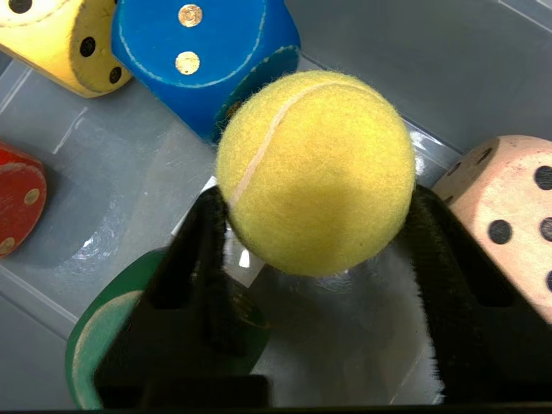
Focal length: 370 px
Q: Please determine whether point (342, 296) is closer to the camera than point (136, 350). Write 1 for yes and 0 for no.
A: 0
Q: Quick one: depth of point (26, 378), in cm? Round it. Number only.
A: 14
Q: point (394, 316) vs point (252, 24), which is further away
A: point (394, 316)
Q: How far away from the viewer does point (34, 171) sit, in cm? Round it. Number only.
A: 15
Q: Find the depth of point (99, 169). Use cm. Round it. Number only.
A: 17
